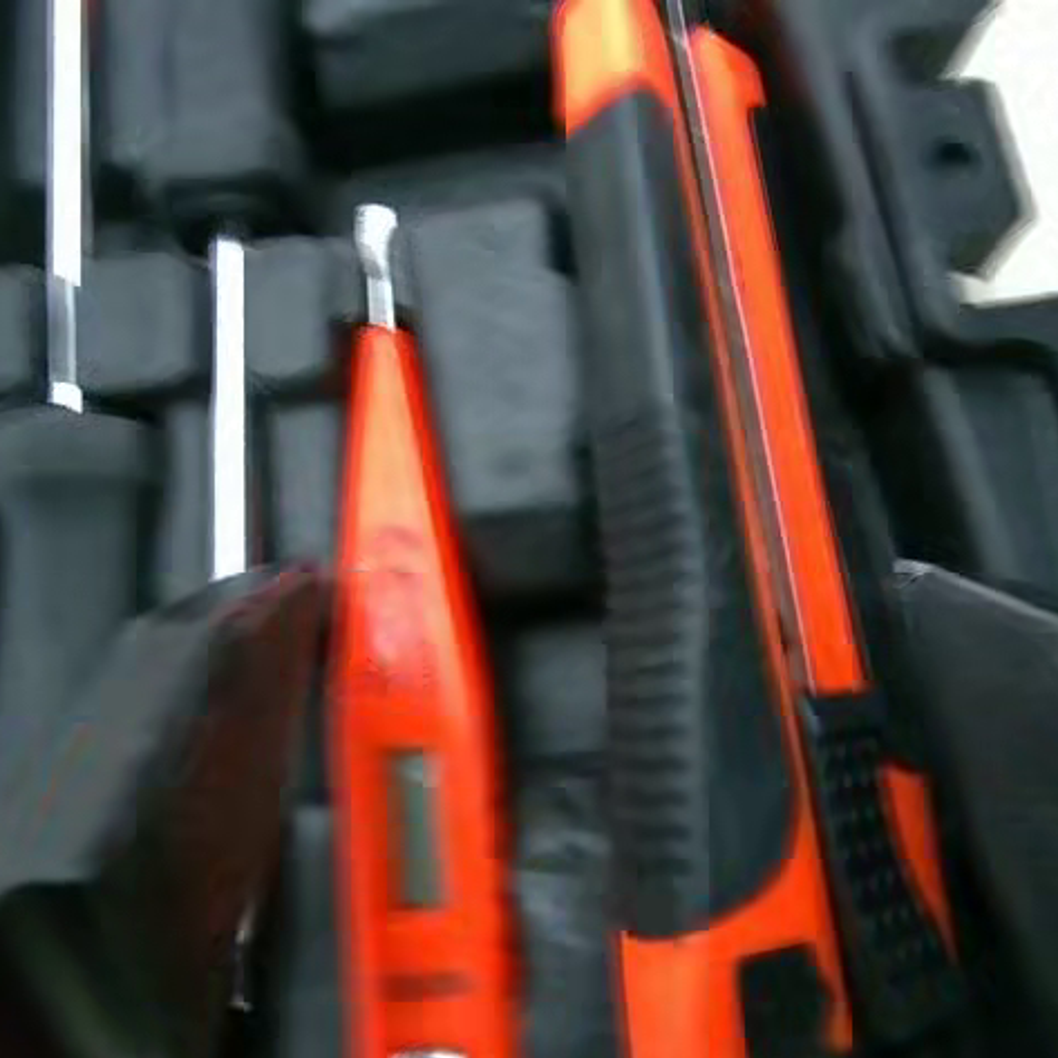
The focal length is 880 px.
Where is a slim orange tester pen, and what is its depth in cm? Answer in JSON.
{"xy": [385, 739], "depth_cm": 10.2}
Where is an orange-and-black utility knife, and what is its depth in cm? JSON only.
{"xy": [690, 560], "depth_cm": 8.6}
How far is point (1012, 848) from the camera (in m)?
0.078
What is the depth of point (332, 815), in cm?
10.3
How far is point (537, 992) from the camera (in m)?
0.095
